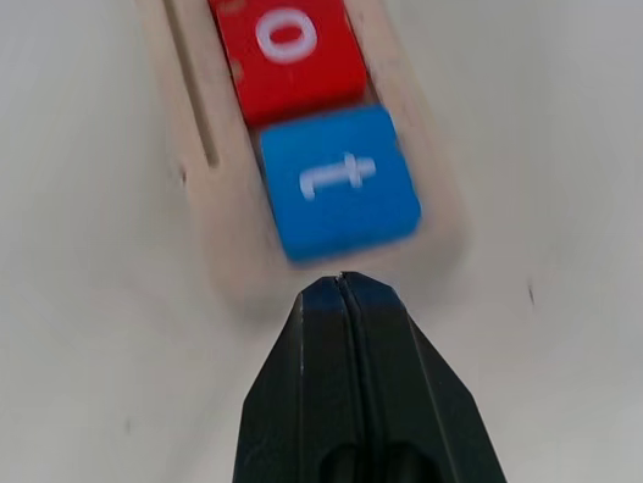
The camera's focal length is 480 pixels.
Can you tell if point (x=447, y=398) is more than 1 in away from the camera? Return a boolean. true
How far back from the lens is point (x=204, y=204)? 120 mm
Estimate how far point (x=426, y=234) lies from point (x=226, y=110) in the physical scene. 62 mm
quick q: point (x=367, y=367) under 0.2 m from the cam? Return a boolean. true
